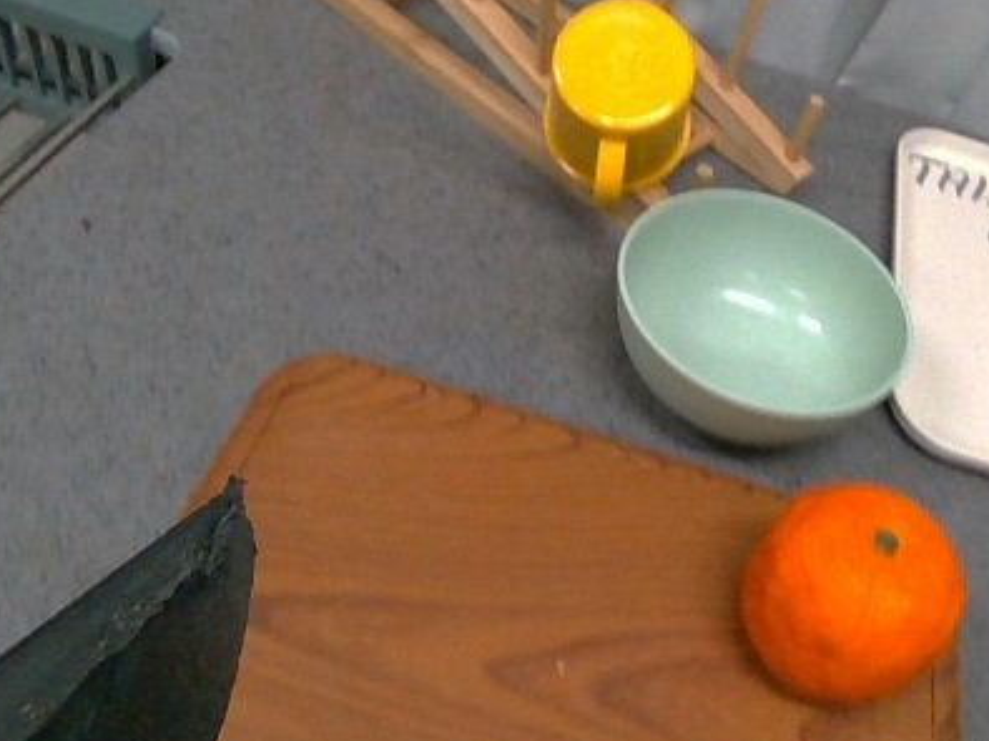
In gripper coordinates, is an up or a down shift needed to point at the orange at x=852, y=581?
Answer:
Shift down.
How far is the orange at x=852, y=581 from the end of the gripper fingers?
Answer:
24.8 cm away.
